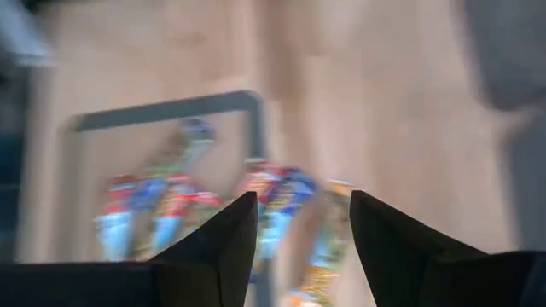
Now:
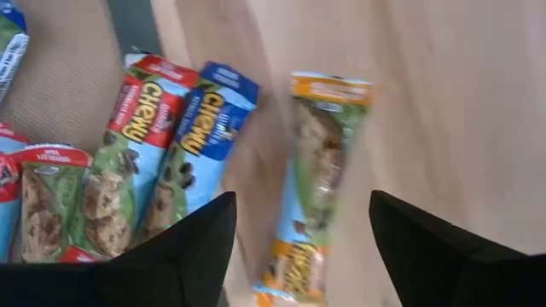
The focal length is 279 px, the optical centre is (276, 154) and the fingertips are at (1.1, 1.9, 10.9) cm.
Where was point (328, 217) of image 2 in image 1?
[339, 256]
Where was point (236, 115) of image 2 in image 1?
[302, 195]
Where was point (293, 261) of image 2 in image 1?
[314, 277]
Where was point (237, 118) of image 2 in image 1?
[302, 196]
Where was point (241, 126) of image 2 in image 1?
[303, 201]
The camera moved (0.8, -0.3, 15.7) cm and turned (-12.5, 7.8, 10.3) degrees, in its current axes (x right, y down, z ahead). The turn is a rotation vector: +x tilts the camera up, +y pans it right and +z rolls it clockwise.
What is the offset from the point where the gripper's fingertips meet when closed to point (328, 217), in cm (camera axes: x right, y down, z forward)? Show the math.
In image 1: (339, 256)
Lens distortion: small
Corrected for the turn = (339, 256) rotated by (12.5, -7.8, -10.3) degrees = (309, 181)
Shift in y = 181 − 217 = -36 px
Pixels from centre = 181 − 154 = 27 px
Depth = (focal length × move down − pixels from centre × move ahead) / shift = (279 × (-0.3) − 27 × 15.7) / (-36) = (-83.7 − 423.9) / (-36) = -507.6 / (-36) = 14.1 cm
Right of the camera = (x − centre x) × depth / focal length = (328 − 276) × 14.1 / 279 = 2.6 cm
Down from the camera = (y − centre y) × depth / focal length = (217 − 154) × 14.1 / 279 = 3.2 cm
From the fingertips = (right, down, depth) − fingertips = (2.6, 3.2, 14.1) − (1.1, 1.9, 10.9) = (1.5, 1.3, 3.2) cm
Between the fingers? no
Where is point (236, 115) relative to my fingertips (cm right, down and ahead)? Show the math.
In image 1: (302, 195)
Lens distortion: small
Corrected for the turn = (302, 195) rotated by (12.5, -7.8, -10.3) degrees = (265, 132)
Shift in x = 265 − 236 = 29 px
Pixels from centre = 265 − 276 = -11 px
Depth = (focal length × move right − pixels from centre × move ahead) / shift = (279 × 0.8 − (-11) × 15.7) / 29 = (223.2 − (-172.7)) / 29 = 395.9 / 29 = 13.7 cm
Right of the camera = (x − centre x) × depth / focal length = (236 − 276) × 13.7 / 279 = -2.0 cm
Down from the camera = (y − centre y) × depth / focal length = (115 − 154) × 13.7 / 279 = -1.9 cm
From the fingertips = (right, down, depth) − fingertips = (-2.0, -1.9, 13.7) − (1.1, 1.9, 10.9) = (-3.1, -3.8, 2.8) cm
Between the fingers? no
